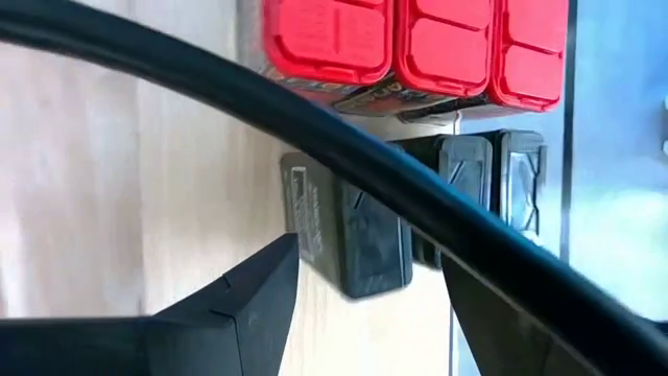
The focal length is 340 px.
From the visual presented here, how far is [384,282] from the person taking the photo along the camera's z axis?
0.129 metres

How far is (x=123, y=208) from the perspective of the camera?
20.1 cm

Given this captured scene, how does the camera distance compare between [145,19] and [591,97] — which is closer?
[145,19]

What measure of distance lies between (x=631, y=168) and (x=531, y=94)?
232.3 centimetres

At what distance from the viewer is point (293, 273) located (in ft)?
0.314

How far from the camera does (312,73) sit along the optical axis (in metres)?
0.115

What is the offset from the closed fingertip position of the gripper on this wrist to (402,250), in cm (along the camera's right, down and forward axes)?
(1.3, 0.4, 2.1)

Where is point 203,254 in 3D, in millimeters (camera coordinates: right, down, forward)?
(-73, 34, 179)

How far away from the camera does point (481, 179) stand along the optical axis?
5.57 inches

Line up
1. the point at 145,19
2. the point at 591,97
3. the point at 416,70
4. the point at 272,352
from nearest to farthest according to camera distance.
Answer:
1. the point at 272,352
2. the point at 416,70
3. the point at 145,19
4. the point at 591,97

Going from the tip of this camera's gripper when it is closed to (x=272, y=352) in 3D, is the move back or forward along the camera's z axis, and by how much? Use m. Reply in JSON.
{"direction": "back", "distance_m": 0.030}

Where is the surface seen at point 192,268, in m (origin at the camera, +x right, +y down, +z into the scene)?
(-0.078, 0.041, 0.177)

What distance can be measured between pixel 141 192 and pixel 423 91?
14.2 cm

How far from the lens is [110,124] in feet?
0.641

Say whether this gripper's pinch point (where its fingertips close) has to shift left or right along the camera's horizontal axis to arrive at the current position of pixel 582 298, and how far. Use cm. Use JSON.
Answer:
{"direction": "right", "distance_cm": 2.1}

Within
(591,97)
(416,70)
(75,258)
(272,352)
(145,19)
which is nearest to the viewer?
(272,352)

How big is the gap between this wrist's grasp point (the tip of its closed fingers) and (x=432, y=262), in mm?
40

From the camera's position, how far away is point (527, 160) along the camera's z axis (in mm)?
155

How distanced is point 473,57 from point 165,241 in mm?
168

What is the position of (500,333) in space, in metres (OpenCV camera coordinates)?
(0.035, 0.031, 0.074)

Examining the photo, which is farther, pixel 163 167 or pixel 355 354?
pixel 355 354

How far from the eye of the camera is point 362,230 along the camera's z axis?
4.90 inches

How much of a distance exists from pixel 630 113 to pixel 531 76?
2.301 meters

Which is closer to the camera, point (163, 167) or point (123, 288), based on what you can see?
point (163, 167)

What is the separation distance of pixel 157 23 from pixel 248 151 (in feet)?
0.247

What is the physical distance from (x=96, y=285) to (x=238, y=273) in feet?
0.576

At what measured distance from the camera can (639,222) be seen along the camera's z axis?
1944 millimetres
